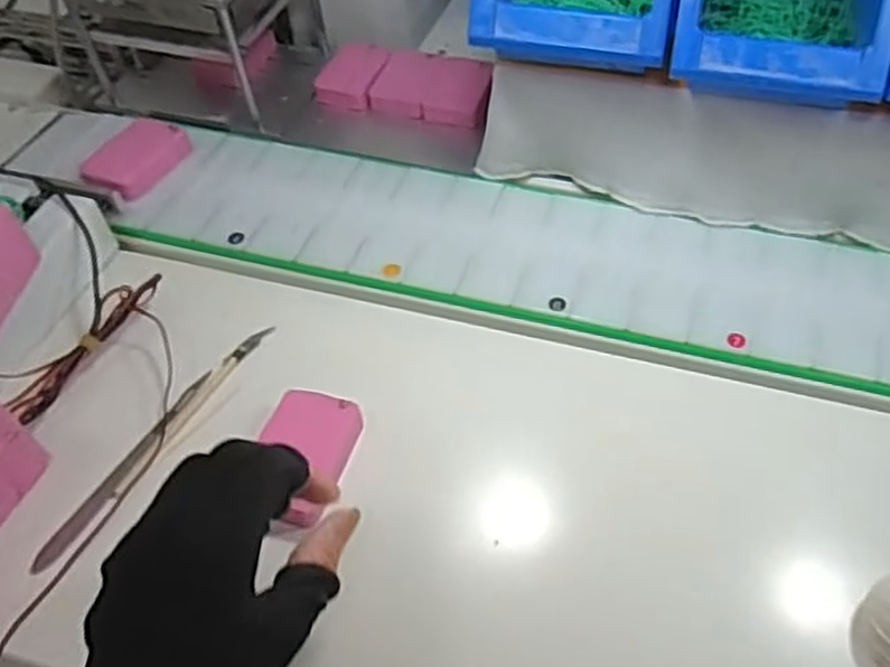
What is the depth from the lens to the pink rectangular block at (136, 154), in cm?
57.9
